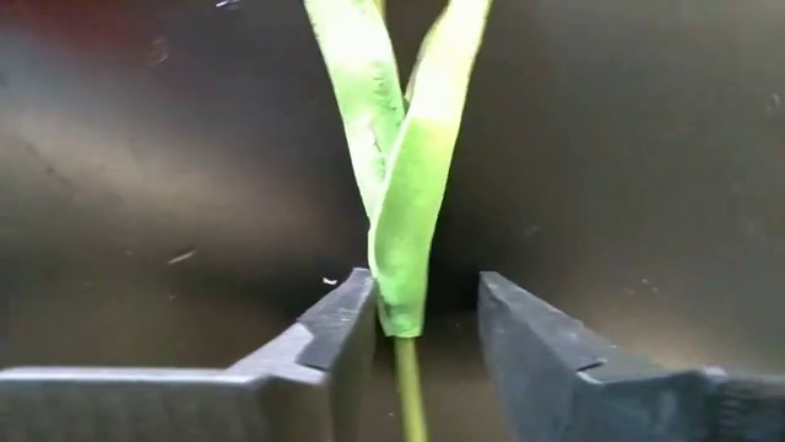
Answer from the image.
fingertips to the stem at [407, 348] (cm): 1.8
